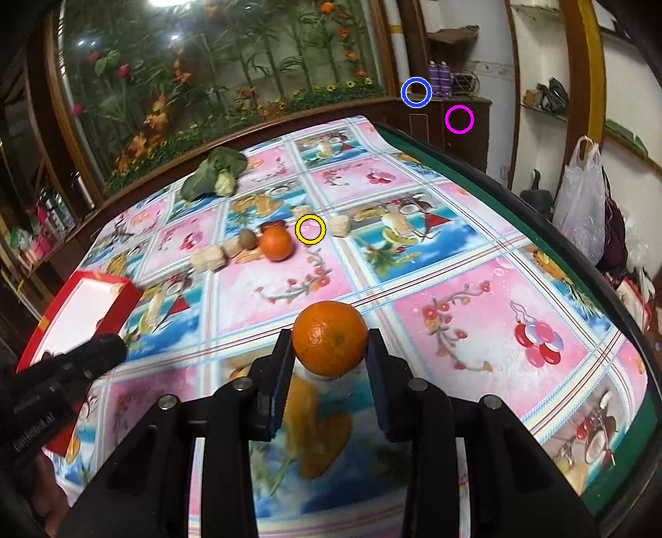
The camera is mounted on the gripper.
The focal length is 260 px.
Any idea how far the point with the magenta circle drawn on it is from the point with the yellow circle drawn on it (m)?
1.290 metres.
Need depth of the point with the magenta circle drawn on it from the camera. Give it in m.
1.033 metres.
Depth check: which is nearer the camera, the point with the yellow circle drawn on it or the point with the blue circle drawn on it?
The point with the yellow circle drawn on it.
